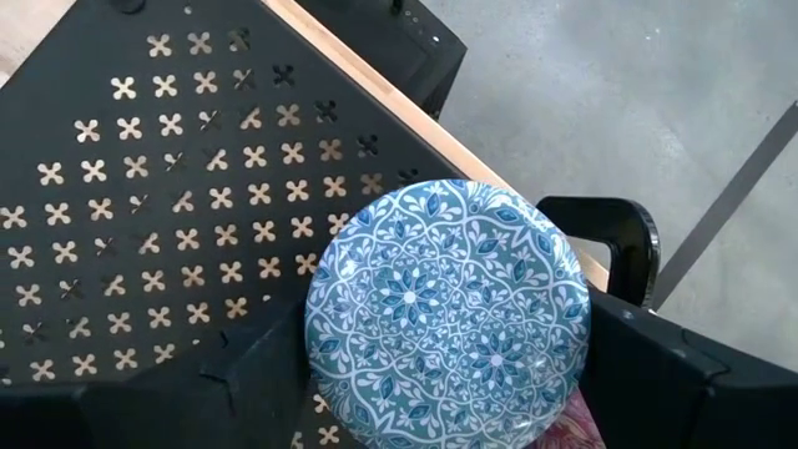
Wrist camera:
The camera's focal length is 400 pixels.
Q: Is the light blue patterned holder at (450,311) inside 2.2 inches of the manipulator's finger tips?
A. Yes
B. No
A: A. Yes
